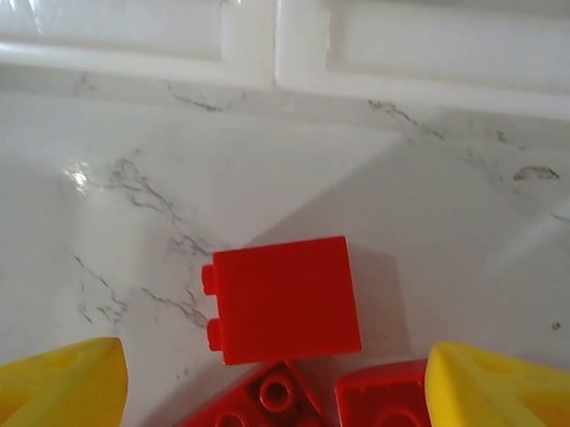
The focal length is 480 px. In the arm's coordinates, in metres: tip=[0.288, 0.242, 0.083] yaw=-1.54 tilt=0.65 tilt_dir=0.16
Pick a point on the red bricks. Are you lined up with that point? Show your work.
Red bricks: at (284, 301)
Going straight down, the gripper lands at: (291, 342)
Gap right in the picture ≈ -0.002 m
Gap up in the picture ≈ 0.011 m
Picture right, in the arm's axes = (cos(yaw), sin(yaw)) = (cos(-1.54), sin(-1.54)) = (0.031, -1.000)
Picture up, in the arm's axes = (-sin(yaw), cos(yaw)) = (1.000, 0.031)
Move = gap right × picture right + gap up × picture up = -0.002 × (0.031, -1.000) + 0.011 × (1.000, 0.031) = (0.011, 0.002) m
Goal = tip + move = (0.288, 0.242) + (0.011, 0.002) = (0.299, 0.244) m
Length of the move = √(0.011² + 0.002²) = 0.011 m
Lined up (within 0.02 m)? 0.011 < 0.02, so yes
